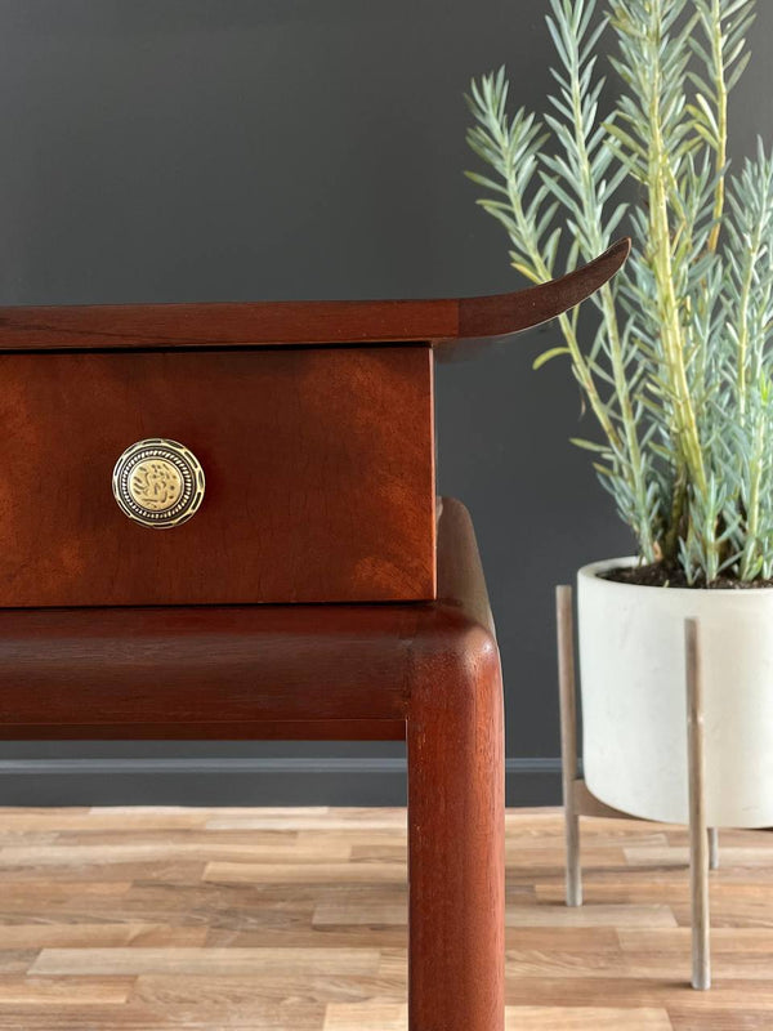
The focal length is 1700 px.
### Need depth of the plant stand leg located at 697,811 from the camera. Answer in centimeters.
177 centimeters

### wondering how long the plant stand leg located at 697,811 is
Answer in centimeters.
38 centimeters

